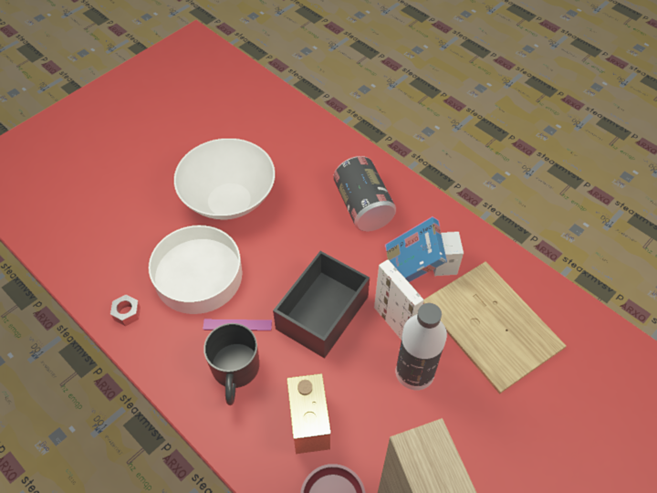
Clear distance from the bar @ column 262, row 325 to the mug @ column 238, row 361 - 2.2 centimeters
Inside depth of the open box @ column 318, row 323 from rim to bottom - 5.6 centimeters
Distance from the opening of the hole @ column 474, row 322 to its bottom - 0.4 centimeters
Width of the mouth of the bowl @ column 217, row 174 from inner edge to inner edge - 16.0 centimeters
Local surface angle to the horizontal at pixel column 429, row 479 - 0°
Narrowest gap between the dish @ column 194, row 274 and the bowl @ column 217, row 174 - 1.5 centimeters
